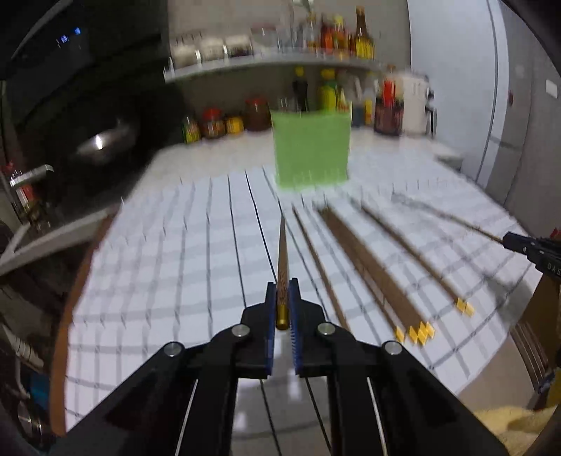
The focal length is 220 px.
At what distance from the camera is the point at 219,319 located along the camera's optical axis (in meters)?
0.211

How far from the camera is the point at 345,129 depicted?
0.340 metres

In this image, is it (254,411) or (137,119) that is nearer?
(254,411)

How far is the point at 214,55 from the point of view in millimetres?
503

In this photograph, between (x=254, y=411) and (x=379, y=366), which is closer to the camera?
(x=379, y=366)

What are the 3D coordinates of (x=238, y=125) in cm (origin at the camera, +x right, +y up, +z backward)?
(-15.4, 41.9, -72.6)

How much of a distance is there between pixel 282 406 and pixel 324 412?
37mm

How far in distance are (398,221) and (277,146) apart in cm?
24.3

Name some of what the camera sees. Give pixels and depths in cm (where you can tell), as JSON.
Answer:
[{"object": "green perforated utensil holder", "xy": [311, 148], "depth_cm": 35.3}, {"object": "brown wooden chopstick", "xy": [282, 252]}, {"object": "checked cloth", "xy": [168, 266], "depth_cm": 27.1}]

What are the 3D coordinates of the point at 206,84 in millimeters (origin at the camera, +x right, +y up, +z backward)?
(-275, 571, -630)

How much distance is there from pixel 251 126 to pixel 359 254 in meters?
0.672

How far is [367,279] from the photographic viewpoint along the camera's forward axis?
0.782 ft

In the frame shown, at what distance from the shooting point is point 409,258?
0.255 metres

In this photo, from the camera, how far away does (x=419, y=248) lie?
267mm

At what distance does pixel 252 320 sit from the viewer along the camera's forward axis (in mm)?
89

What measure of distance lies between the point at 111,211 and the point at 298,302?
0.532 metres

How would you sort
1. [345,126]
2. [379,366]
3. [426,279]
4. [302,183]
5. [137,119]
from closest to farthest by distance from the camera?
[379,366]
[426,279]
[345,126]
[302,183]
[137,119]

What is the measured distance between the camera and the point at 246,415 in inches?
5.35
